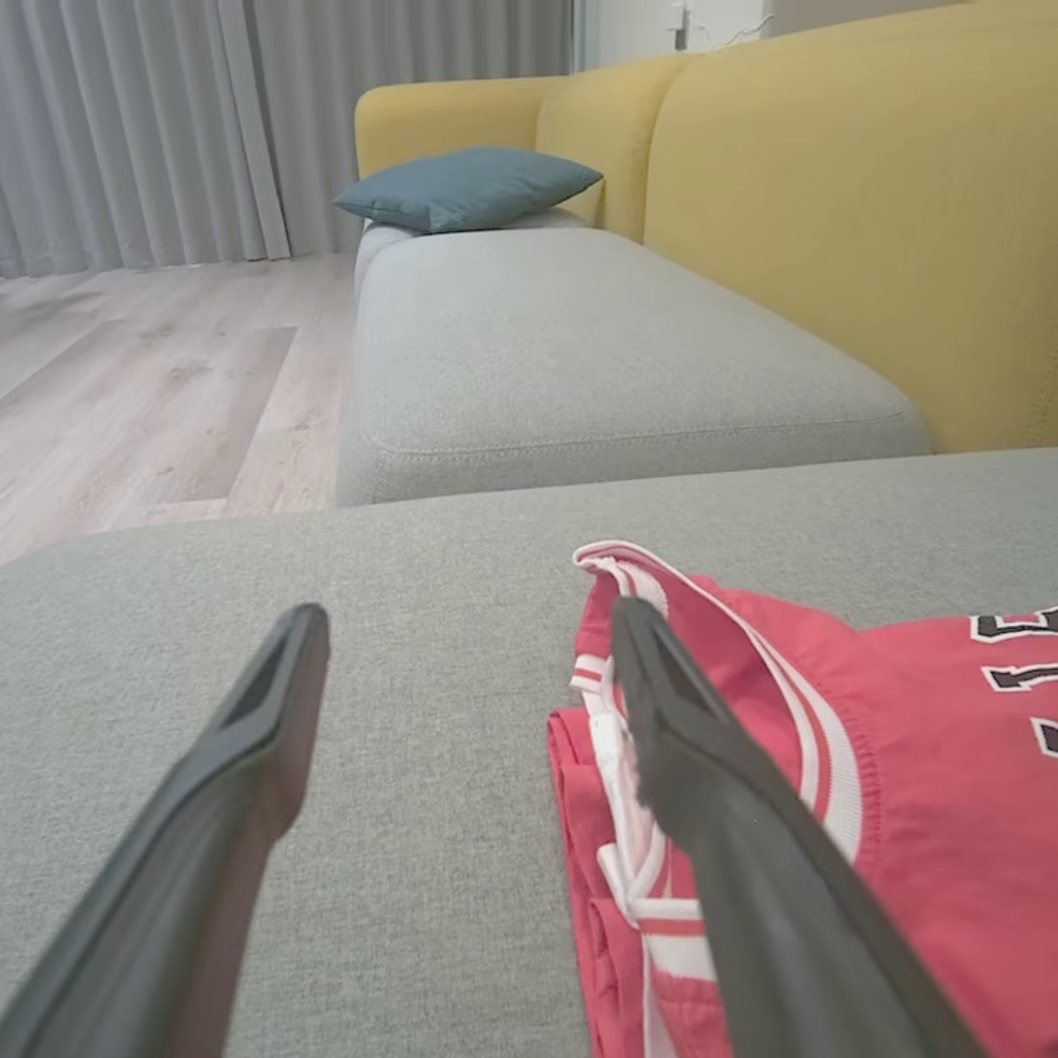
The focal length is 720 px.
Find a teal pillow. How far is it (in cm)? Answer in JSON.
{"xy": [468, 187], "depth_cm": 159.0}
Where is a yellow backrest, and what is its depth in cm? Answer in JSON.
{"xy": [995, 222], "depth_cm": 61.8}
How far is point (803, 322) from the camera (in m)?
0.93
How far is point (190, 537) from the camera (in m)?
0.45
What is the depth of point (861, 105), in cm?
79.9
